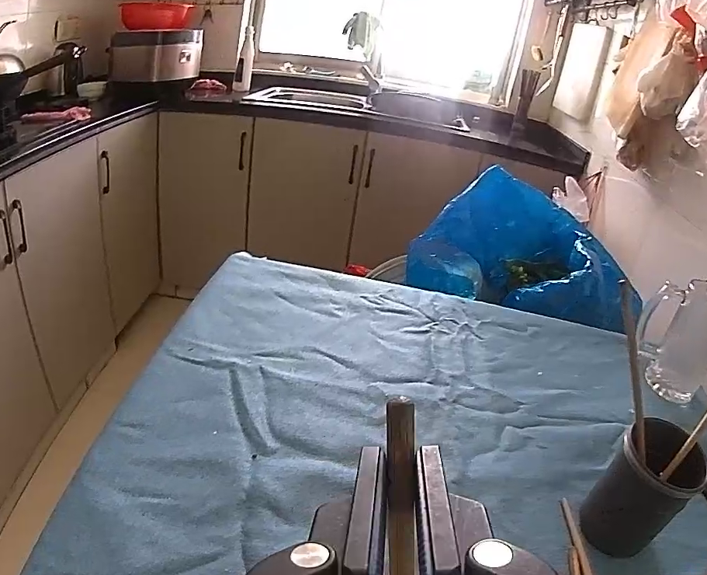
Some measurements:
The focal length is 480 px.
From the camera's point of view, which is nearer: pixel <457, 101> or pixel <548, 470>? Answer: pixel <548, 470>
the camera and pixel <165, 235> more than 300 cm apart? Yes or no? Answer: No.
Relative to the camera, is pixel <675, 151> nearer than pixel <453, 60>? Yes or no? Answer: Yes.
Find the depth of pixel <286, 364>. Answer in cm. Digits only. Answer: 48.2
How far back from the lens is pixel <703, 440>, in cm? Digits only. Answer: 44.8
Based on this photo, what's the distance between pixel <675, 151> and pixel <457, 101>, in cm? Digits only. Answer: 115.7
